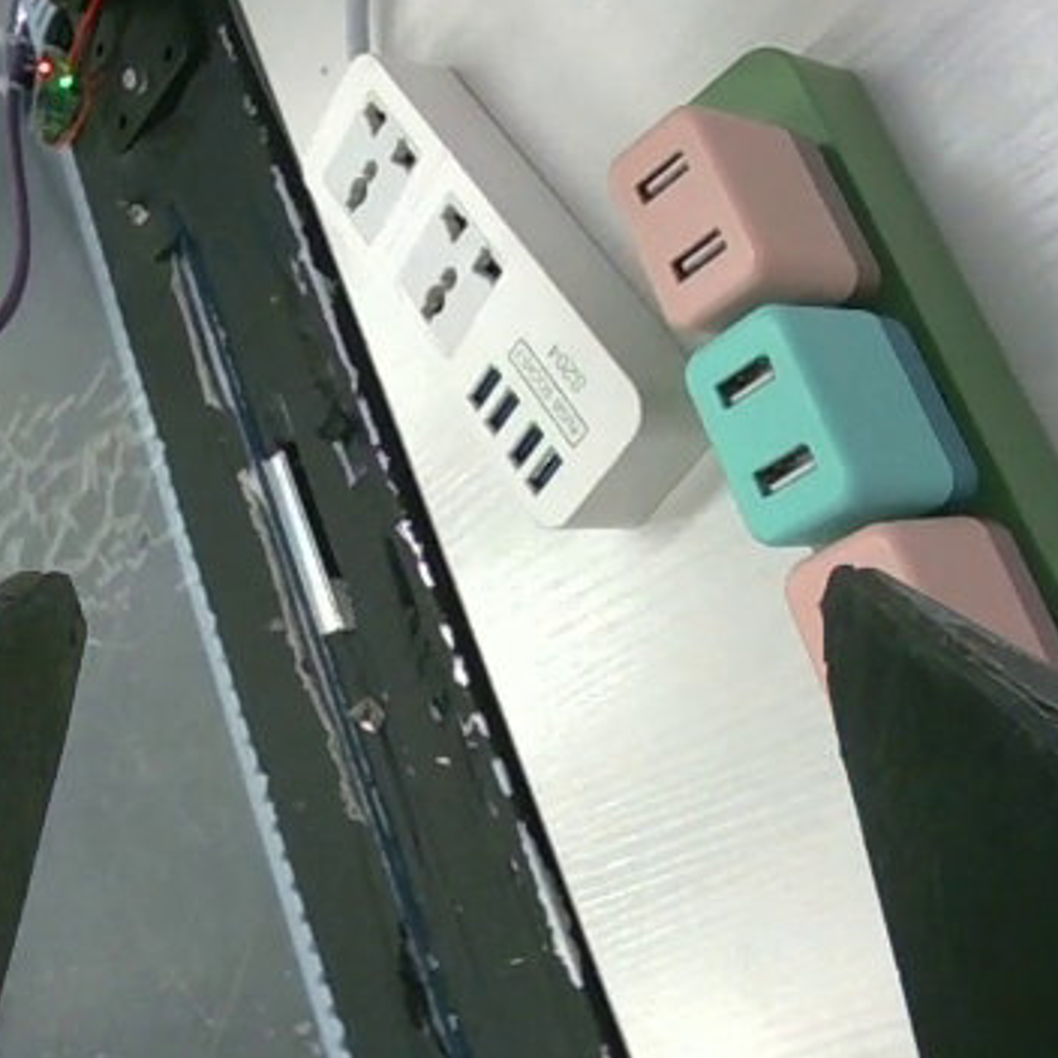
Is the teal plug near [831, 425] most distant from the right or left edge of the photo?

Left.

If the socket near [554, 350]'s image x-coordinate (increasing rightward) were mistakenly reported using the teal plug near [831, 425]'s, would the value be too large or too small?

Too large.

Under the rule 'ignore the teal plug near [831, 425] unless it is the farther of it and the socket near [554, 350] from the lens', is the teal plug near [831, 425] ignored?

Yes.

